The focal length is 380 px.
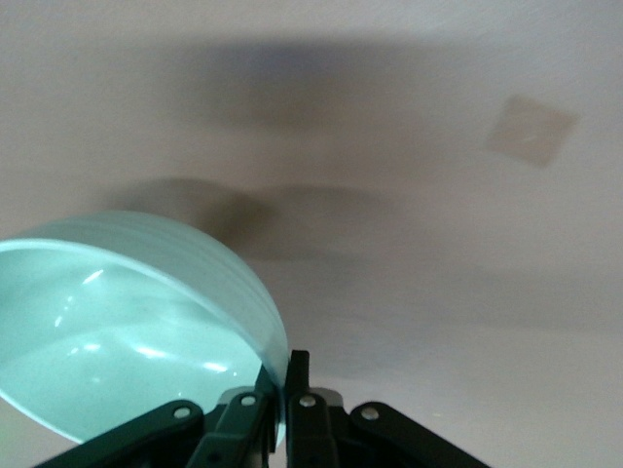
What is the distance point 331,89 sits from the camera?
16.0cm

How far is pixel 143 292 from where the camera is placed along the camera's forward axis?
0.182 meters

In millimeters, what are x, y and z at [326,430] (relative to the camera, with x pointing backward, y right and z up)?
(-100, 3, -52)

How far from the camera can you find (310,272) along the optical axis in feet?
0.682

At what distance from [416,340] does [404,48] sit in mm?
157

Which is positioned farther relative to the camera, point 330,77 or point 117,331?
point 117,331

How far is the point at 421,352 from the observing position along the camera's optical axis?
0.226 meters

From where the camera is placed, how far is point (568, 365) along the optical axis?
0.216m

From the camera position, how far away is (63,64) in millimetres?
170

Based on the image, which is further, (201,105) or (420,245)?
(420,245)

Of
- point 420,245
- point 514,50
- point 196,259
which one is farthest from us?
point 420,245

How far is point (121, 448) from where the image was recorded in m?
0.095

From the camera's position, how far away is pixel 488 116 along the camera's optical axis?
15.8cm

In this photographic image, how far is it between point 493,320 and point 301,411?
0.463ft

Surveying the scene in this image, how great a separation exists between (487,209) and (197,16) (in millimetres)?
153

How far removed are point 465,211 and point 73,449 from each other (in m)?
0.171

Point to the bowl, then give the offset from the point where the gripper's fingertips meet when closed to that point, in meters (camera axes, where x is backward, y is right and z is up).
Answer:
(128, 332), offset (-0.020, -0.081, 0.012)

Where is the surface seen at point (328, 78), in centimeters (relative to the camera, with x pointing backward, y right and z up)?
(-15.8, 0.6, 6.6)
